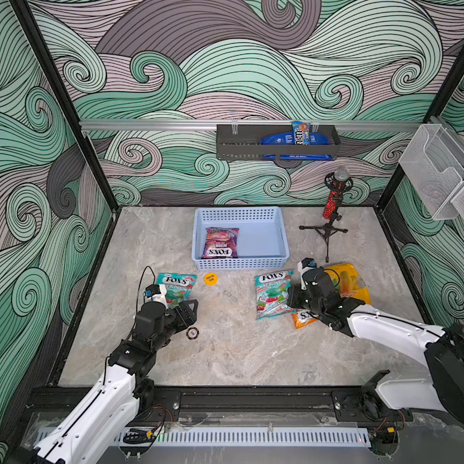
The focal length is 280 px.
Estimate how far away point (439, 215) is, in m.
0.80
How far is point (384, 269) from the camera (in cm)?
103.1
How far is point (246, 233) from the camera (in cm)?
112.7
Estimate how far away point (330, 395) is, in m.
0.77
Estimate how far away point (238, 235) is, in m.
1.13
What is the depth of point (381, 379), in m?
0.66
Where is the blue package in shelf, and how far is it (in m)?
(283, 138), 0.949 m
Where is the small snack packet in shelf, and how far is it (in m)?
(301, 130), 0.924 m
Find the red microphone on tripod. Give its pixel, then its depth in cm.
(337, 183), 97.7 cm
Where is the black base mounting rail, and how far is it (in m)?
(207, 406), 0.760 m
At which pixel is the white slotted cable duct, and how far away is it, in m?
(120, 437), 0.707 m
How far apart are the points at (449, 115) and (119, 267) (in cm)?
121.7
